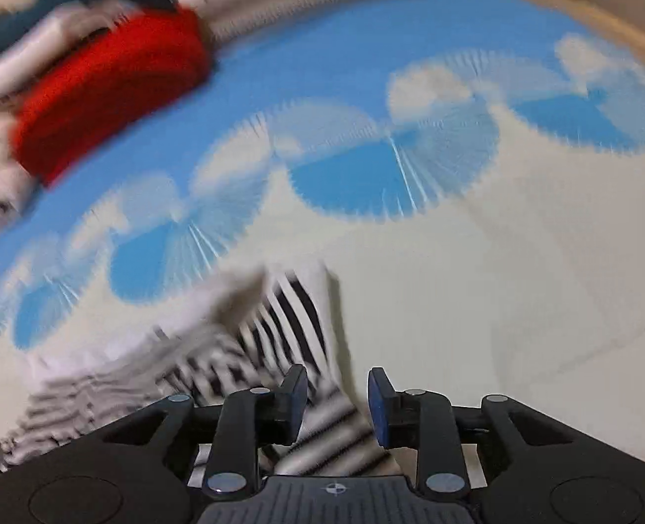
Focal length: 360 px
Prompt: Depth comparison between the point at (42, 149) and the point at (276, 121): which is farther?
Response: The point at (42, 149).

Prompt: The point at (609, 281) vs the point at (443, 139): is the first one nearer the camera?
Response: Yes.

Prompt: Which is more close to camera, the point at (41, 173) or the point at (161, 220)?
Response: The point at (161, 220).

